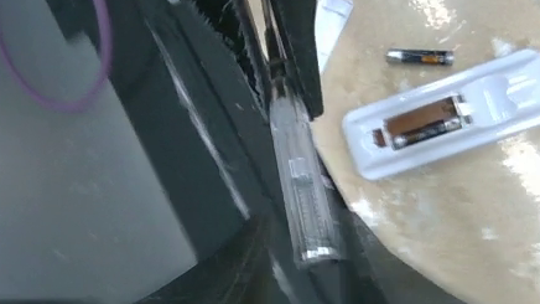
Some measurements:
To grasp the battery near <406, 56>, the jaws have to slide right.
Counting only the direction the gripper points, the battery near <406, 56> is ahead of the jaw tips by 0.18 m.
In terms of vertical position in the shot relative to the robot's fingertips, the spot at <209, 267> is further down.
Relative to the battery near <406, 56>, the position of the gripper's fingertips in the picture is lower.
